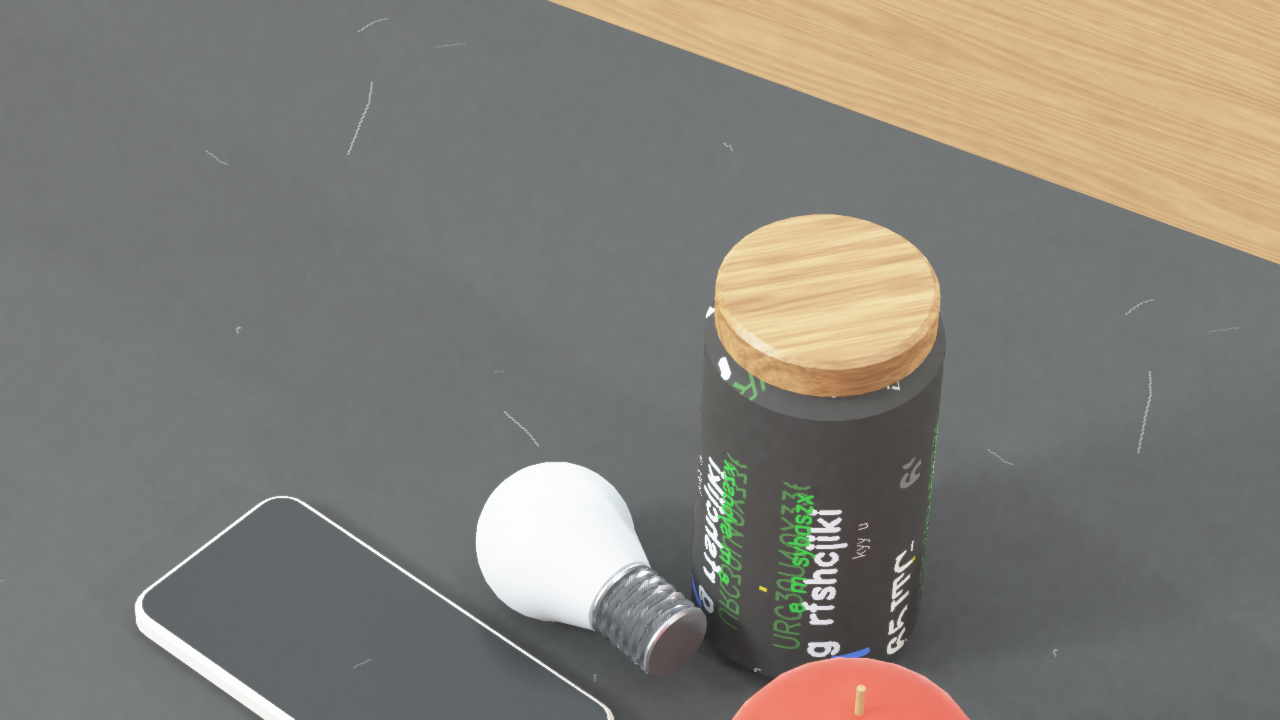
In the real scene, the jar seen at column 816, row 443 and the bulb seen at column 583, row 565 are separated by 0.3 feet, point to point.
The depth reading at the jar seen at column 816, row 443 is 4.5 feet.
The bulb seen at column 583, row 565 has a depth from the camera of 4.7 feet.
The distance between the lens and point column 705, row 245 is 5.2 feet.
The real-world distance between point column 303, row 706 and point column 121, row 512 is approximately 0.4 feet.
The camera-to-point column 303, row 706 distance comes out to 4.7 feet.
